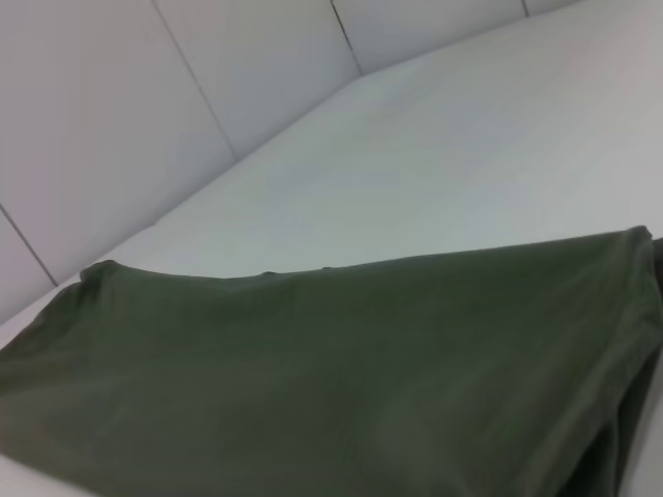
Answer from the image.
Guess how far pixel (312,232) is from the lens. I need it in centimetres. 59.2 cm
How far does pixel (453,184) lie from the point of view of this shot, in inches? 21.1 in
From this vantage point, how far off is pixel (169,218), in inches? 36.9 in
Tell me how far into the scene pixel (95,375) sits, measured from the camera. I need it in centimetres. 50.6 cm
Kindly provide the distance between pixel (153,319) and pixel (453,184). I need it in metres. 0.288 m
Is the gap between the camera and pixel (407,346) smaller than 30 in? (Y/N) Y
